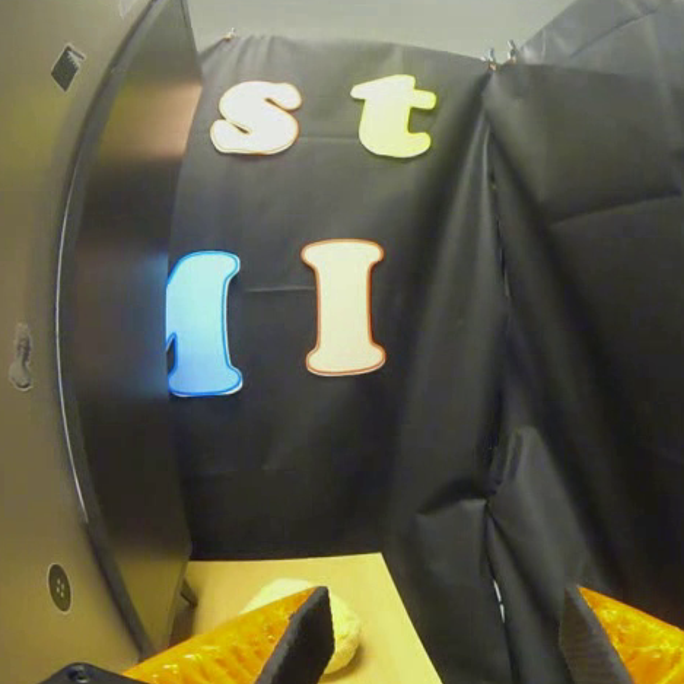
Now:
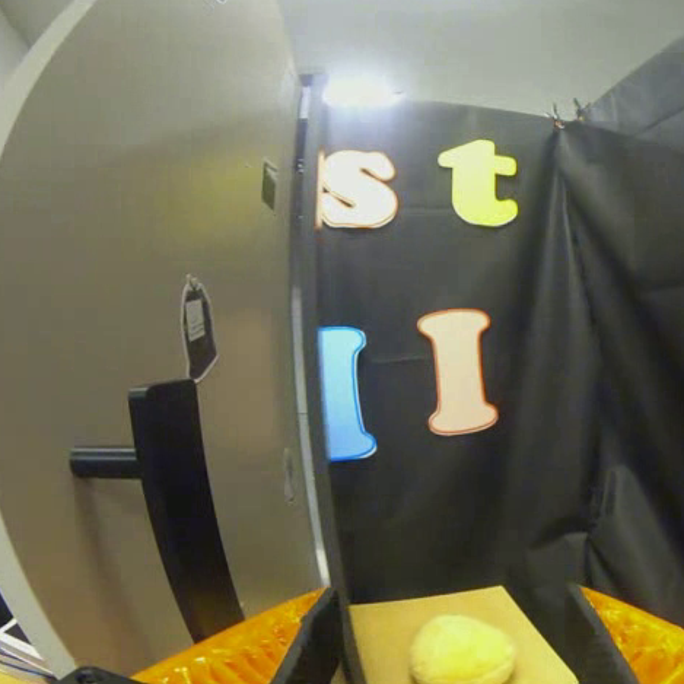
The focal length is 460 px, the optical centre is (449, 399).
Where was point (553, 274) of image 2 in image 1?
[465, 215]
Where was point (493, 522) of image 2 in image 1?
[379, 481]
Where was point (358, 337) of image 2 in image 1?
[232, 263]
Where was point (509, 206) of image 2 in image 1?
[422, 139]
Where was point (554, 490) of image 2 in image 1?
[447, 449]
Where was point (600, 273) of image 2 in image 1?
[510, 209]
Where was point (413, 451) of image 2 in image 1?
[287, 392]
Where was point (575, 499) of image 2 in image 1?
[472, 460]
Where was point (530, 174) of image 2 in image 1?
[451, 111]
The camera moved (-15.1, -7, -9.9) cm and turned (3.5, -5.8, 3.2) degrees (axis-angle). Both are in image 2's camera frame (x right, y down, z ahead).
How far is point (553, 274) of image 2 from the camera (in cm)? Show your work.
Match in image 1: (465, 215)
Lens distortion: too large to triangulate
Estimated depth: about 105.5 cm
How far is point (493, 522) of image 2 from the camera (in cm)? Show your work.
Match in image 1: (379, 481)
Lens distortion: too large to triangulate
Estimated depth: about 106.4 cm
